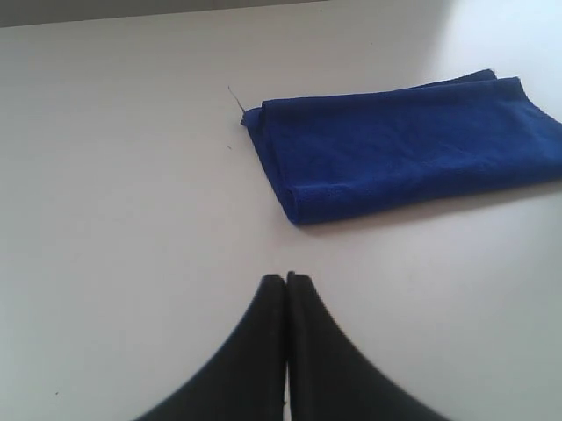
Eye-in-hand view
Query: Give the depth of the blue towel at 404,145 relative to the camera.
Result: approximately 15.6 inches
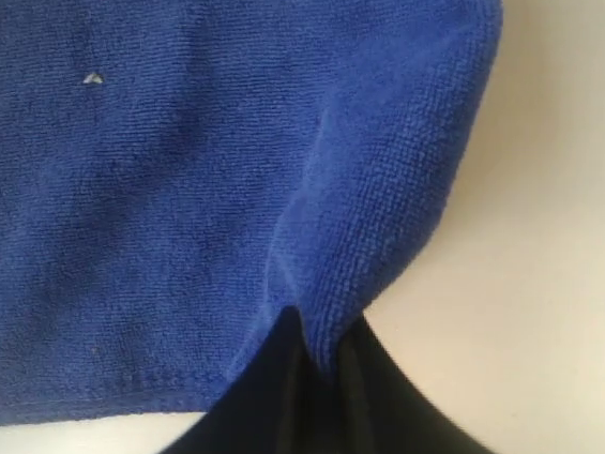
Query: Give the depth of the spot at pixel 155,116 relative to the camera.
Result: approximately 6.6 inches
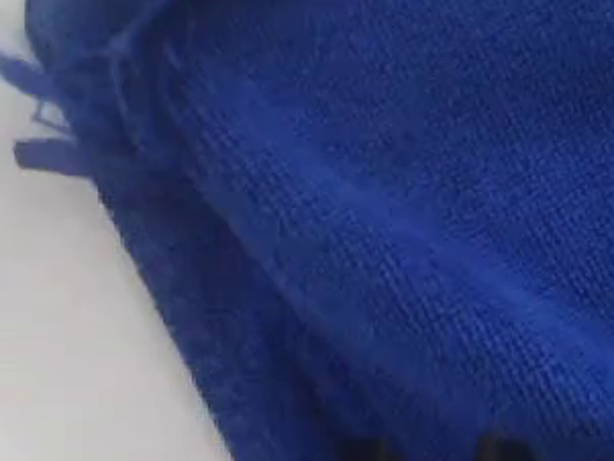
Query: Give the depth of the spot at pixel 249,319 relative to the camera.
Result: approximately 5.3 inches
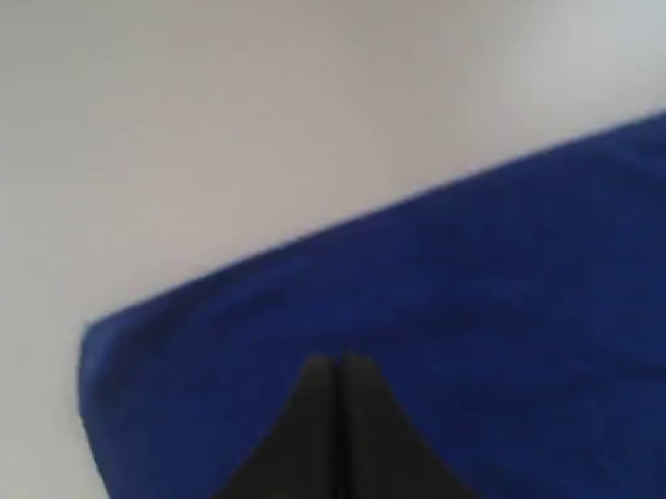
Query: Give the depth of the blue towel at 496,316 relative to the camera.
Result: approximately 11.3 inches
